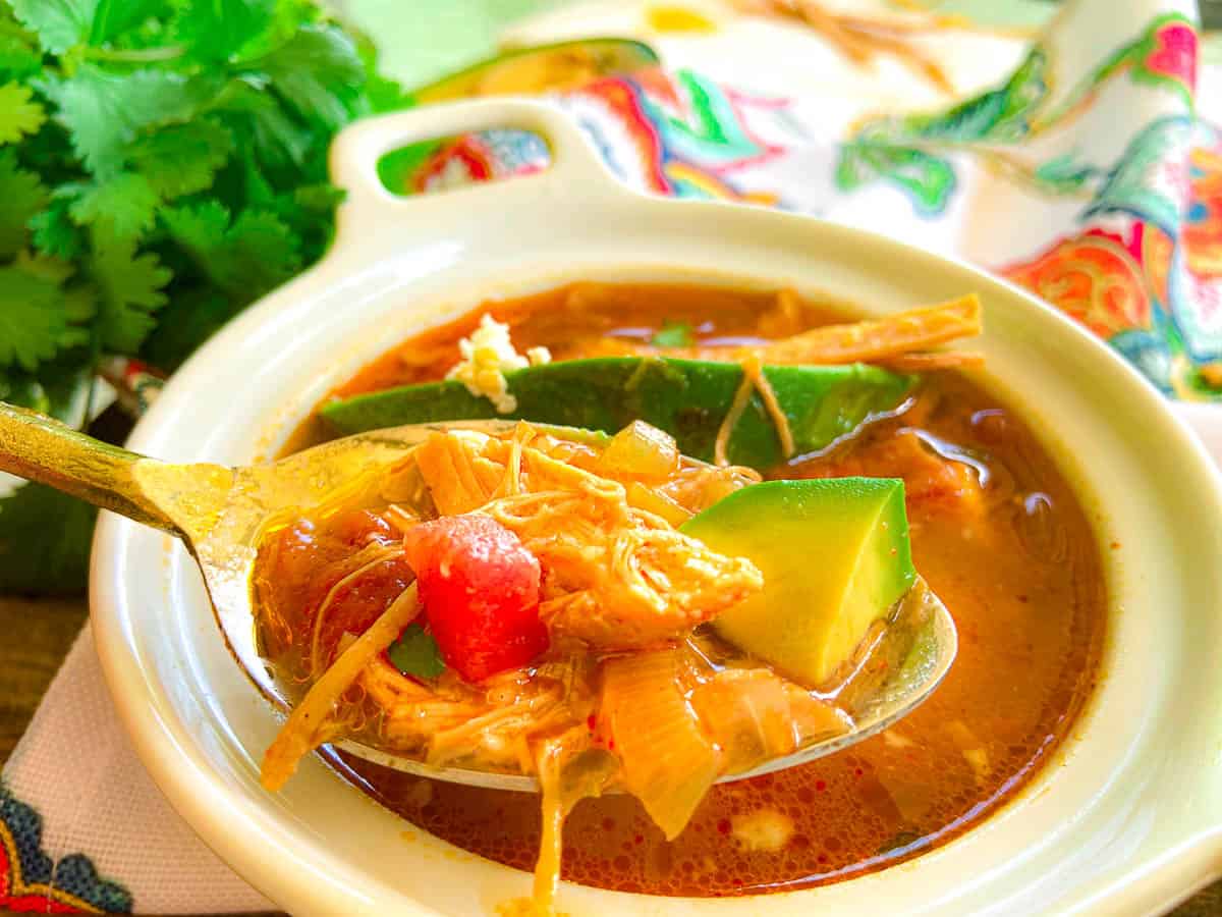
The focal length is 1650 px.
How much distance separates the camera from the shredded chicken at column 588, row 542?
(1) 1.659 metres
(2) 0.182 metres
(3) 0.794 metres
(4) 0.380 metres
2
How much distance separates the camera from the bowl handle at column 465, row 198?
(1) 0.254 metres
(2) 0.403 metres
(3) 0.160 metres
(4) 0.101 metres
1
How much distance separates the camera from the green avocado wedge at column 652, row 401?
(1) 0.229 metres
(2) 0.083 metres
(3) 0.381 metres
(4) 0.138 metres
1
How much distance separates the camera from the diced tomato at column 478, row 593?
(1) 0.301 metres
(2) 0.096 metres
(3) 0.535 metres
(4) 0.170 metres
4
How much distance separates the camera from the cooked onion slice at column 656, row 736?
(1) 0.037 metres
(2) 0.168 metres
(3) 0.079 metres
2
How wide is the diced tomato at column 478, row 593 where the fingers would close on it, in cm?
1.3 centimetres
